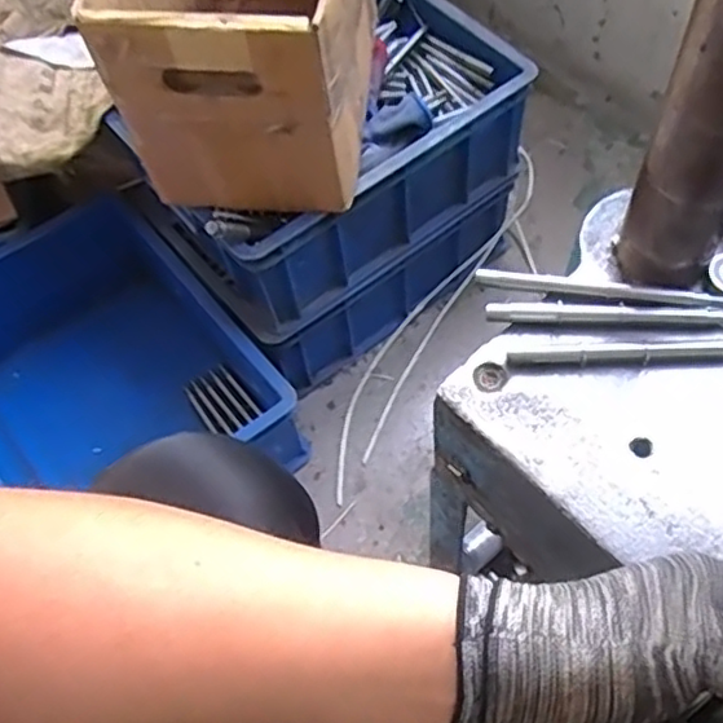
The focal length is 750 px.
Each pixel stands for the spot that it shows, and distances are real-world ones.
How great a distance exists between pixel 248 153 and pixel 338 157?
0.079 metres

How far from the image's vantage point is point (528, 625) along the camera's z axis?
278mm

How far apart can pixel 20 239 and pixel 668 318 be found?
2.568 ft

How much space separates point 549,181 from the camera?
1.139 metres

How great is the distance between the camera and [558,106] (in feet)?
4.030

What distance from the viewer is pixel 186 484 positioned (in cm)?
40.6

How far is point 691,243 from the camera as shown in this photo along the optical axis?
0.461 m

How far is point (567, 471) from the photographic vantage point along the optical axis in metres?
0.428

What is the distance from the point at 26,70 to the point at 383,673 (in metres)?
0.832

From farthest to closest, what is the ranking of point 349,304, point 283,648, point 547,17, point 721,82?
1. point 547,17
2. point 349,304
3. point 721,82
4. point 283,648

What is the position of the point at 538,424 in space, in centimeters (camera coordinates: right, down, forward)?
(10.9, 3.9, 44.7)

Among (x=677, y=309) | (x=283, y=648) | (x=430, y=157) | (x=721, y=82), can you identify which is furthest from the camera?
(x=430, y=157)

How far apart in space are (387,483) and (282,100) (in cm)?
45.3

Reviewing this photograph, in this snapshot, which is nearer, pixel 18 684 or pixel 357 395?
pixel 18 684

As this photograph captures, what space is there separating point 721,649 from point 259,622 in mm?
176

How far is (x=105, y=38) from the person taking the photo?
2.040 ft

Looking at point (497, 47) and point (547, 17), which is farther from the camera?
point (547, 17)

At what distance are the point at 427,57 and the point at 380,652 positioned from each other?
802mm

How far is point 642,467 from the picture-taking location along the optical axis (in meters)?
0.425

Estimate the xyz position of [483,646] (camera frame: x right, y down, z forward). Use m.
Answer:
(0.047, 0.110, 0.279)

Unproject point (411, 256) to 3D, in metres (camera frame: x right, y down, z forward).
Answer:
(0.065, -0.125, 0.913)

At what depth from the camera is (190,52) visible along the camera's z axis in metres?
0.618

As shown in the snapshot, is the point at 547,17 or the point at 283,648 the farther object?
the point at 547,17
